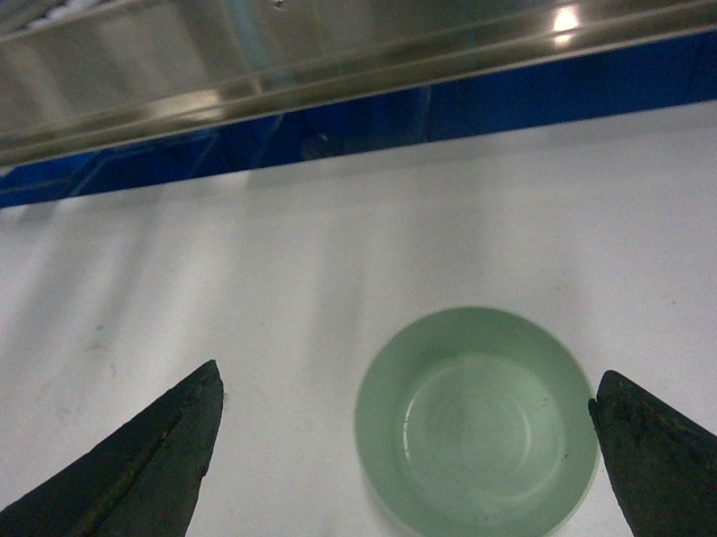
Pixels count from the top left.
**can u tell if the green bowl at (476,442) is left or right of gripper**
right

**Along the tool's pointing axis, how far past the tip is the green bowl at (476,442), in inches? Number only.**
3.7

